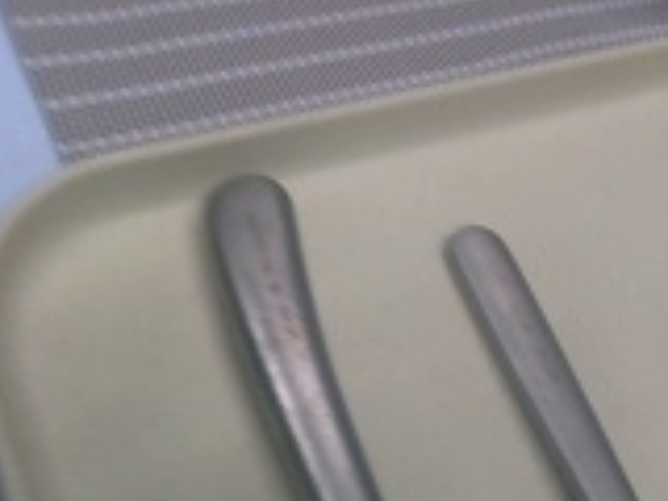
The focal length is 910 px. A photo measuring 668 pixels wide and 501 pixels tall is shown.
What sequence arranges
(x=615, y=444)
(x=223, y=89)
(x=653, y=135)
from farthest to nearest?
(x=653, y=135) → (x=223, y=89) → (x=615, y=444)

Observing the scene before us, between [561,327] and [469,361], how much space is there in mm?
22

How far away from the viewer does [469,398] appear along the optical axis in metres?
0.168

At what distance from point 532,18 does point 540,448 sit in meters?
0.128

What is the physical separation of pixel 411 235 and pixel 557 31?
93 millimetres

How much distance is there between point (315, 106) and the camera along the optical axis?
207 millimetres

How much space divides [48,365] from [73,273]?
0.019m

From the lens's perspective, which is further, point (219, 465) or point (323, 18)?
point (323, 18)

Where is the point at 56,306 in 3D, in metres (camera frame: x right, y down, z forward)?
(-0.048, 0.010, 0.158)

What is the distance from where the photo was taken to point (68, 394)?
0.150 m

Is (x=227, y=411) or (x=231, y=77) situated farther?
(x=231, y=77)

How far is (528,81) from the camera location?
20.8cm

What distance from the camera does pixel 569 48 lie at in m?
0.241

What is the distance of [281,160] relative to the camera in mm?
185

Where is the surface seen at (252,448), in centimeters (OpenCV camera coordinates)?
(-1.3, 3.2, 15.2)

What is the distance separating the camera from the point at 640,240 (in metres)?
0.202

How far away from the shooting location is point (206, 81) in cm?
20.4
